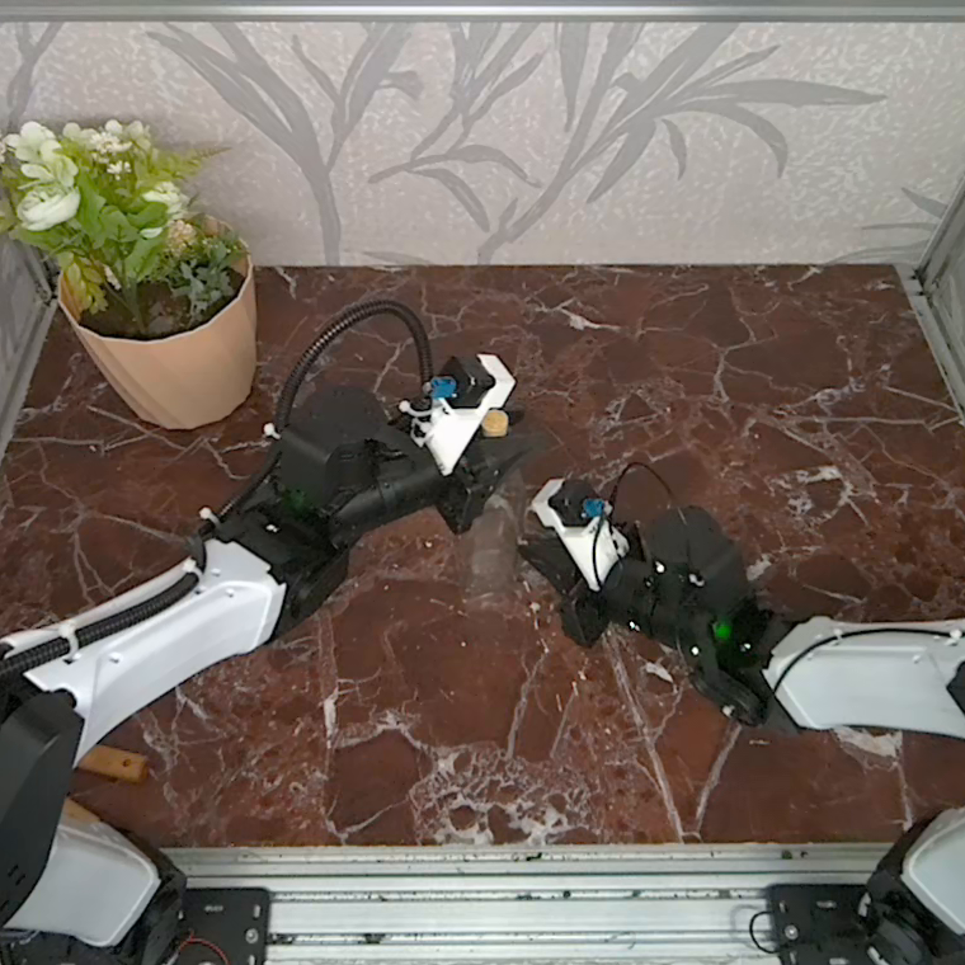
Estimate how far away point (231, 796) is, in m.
0.823
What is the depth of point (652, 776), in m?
0.834
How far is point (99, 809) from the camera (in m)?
0.812
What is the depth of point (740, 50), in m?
1.036
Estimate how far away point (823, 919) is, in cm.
75.4
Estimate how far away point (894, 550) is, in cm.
98.2
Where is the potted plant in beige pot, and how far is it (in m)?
(160, 301), 1.037 m
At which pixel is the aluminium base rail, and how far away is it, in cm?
(305, 928), 76.6 cm
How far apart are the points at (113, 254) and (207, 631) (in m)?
0.509
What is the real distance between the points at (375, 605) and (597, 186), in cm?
58.2
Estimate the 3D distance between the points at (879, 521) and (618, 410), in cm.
30.0
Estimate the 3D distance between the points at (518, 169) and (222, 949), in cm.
85.5
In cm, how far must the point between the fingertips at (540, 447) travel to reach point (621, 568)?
12.2
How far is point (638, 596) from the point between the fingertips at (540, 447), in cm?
14.3
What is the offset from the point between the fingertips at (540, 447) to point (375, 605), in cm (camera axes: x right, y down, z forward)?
-15.0, 17.5, 16.3
